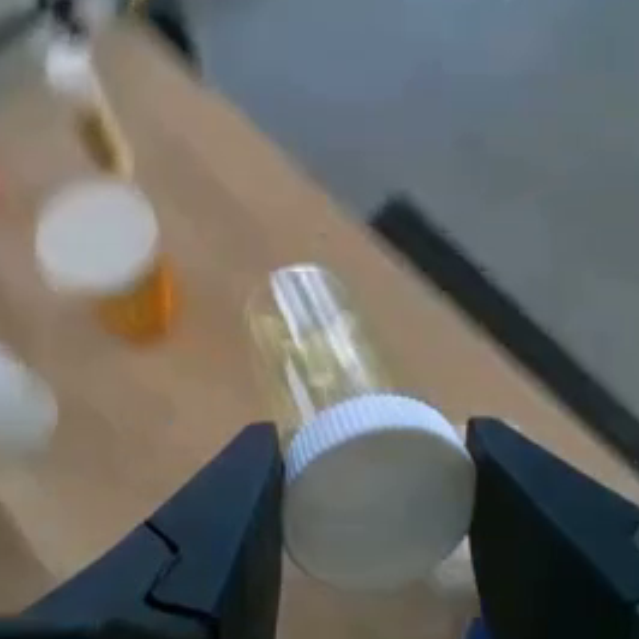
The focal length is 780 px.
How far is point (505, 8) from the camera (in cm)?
166.8
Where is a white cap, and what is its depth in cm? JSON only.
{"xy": [380, 472], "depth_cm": 9.6}
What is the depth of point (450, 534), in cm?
10.0
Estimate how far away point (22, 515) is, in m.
0.315
